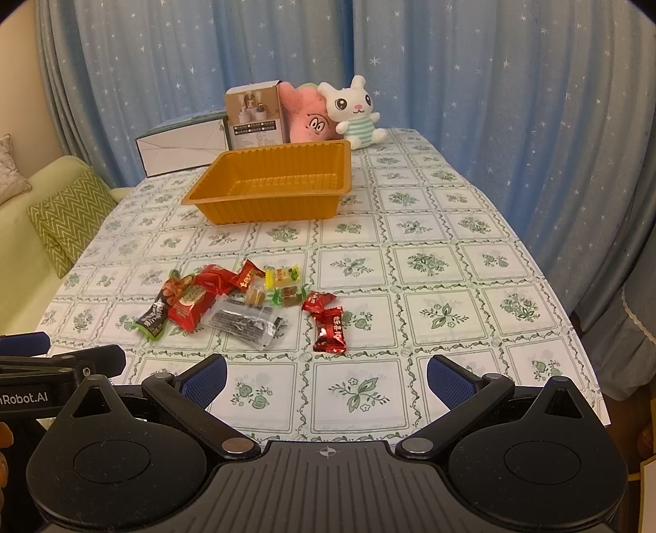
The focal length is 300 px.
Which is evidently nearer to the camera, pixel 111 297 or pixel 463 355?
pixel 463 355

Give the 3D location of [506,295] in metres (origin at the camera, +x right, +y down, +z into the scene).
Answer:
(0.223, 0.014, 0.336)

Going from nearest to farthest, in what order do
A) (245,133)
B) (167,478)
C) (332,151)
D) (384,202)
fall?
(167,478) < (384,202) < (332,151) < (245,133)

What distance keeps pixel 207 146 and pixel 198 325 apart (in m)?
0.556

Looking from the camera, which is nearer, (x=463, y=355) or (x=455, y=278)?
(x=463, y=355)

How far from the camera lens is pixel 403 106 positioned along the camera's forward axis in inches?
31.43

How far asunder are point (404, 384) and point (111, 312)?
407 mm

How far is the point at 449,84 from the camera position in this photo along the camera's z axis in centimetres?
74.8

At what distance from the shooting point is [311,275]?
39.2cm

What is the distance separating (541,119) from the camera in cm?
70.5

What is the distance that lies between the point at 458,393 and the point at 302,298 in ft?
0.863

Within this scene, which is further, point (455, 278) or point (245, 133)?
point (245, 133)

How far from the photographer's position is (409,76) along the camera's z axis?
29.03 inches

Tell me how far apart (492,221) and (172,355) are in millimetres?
508

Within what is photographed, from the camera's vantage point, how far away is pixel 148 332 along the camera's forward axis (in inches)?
12.58

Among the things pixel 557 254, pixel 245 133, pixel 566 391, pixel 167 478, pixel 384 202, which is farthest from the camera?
pixel 557 254

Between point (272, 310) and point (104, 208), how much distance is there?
131.0 cm

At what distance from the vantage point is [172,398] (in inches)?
2.87

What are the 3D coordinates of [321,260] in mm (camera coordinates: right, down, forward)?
(-8, -31, 411)

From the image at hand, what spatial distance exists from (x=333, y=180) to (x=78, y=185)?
126.8 centimetres

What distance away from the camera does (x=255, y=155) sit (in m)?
0.580

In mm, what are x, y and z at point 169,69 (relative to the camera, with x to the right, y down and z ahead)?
(-598, -816, 841)

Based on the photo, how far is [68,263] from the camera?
3.329ft
